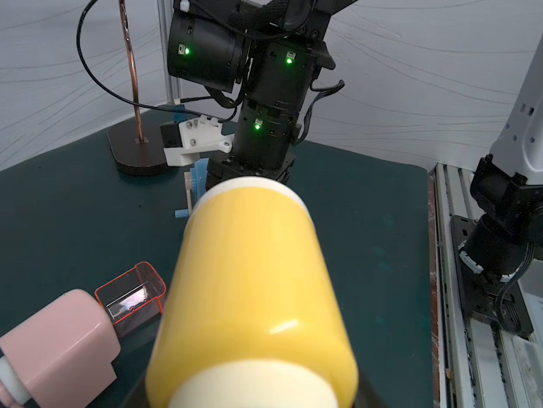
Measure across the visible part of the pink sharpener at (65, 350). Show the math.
Actual span ≈ 8.2 cm
Edges: (38, 310), (96, 396)
Apparent span = √((96 − 38)² + (396 − 310)²) = 104 px
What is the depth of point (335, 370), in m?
0.063
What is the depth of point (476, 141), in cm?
60.8
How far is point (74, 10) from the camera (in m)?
0.570
